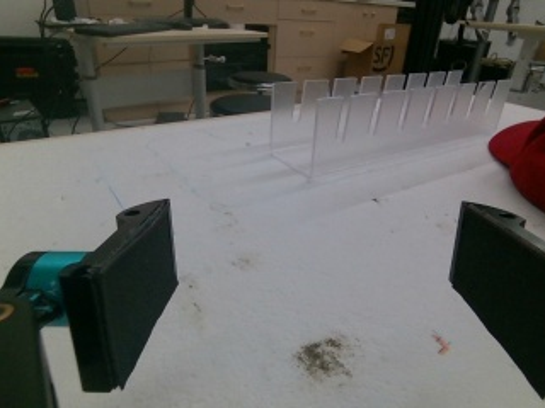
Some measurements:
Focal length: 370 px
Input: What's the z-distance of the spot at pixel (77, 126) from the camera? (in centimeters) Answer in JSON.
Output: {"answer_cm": 213.8}
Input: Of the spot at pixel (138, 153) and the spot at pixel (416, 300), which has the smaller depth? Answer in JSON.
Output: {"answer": "spot at pixel (416, 300)"}
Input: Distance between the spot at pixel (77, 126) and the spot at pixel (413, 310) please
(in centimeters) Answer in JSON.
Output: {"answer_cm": 234.2}
